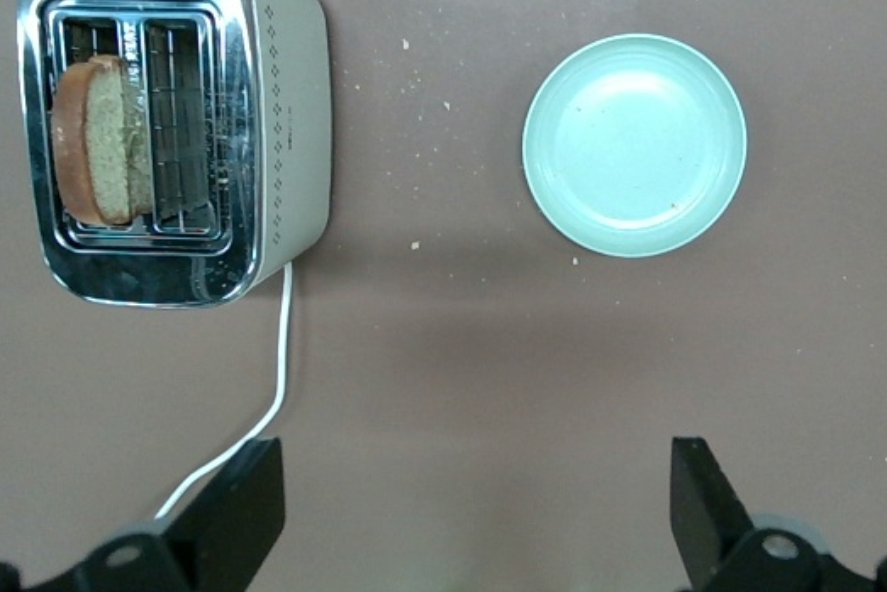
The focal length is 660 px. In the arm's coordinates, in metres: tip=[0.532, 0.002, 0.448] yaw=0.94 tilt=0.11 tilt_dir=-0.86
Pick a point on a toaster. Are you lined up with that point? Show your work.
Toaster: pixel (219, 38)
Going straight down, the gripper lands at: (522, 174)
Offset right in the picture ≈ -0.186 m
Offset up in the picture ≈ 0.118 m
Picture right, in the arm's axes = (cos(yaw), sin(yaw)) = (cos(0.94), sin(0.94)) = (0.590, 0.808)
Picture up, in the arm's axes = (-sin(yaw), cos(yaw)) = (-0.808, 0.590)
Move = offset right · picture right + offset up · picture up = -0.186 · (0.590, 0.808) + 0.118 · (-0.808, 0.590) = (-0.205, -0.081) m
Target = tip + move = (0.532, 0.002) + (-0.205, -0.081) = (0.327, -0.079) m
Length of the move = √((-0.205)² + (-0.081)²) = 0.220 m
Lined up (within 0.02 m)? 0.220 ≥ 0.02, so no
